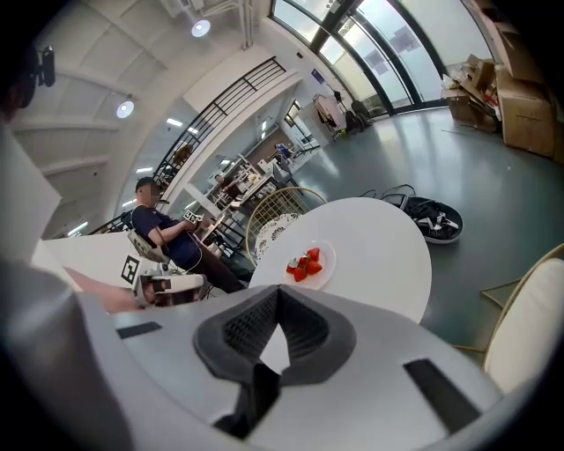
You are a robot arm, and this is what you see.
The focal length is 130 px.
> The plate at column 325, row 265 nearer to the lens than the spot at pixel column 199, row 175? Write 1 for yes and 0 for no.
1
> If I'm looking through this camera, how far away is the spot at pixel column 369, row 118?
Close to 258cm.
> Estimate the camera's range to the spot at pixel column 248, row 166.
Somewhere near 426cm.
